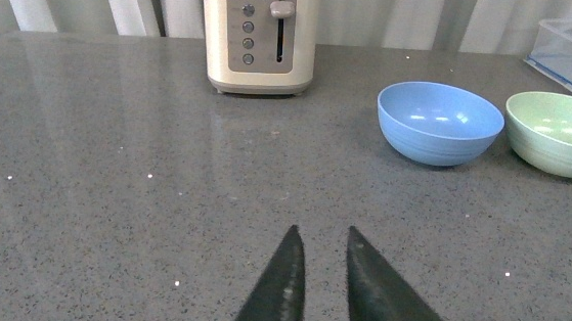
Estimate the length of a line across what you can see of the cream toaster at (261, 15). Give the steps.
Real size ≈ 14.2 cm
Opposite edges: (205, 15), (317, 15)
Size in pixels = 317 - 205 = 112 px
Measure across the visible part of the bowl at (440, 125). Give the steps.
Real size ≈ 11.9 cm
Opposite edges: (379, 115), (498, 134)
Size in pixels = sqrt((498 - 379)^2 + (134 - 115)^2) = 121 px
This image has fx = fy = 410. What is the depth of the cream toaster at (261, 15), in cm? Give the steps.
Depth = focal length * real size / size in pixels = 410 * 14.2 / 112 = 52.0 cm
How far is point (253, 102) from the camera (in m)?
0.57
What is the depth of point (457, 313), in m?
0.29
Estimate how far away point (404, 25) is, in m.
0.76
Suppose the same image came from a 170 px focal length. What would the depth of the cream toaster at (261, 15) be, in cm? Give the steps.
Depth = focal length * real size / size in pixels = 170 * 14.2 / 112 = 21.6 cm
